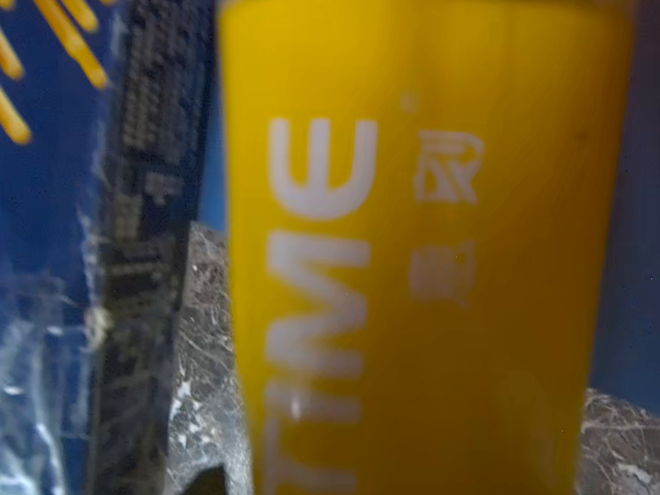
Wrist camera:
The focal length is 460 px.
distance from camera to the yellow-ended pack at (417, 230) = 5.4 cm
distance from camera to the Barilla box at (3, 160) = 9.3 cm
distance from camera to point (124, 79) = 9.6 cm
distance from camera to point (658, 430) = 21.7 cm
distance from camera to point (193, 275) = 29.6 cm
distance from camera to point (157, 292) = 11.4 cm
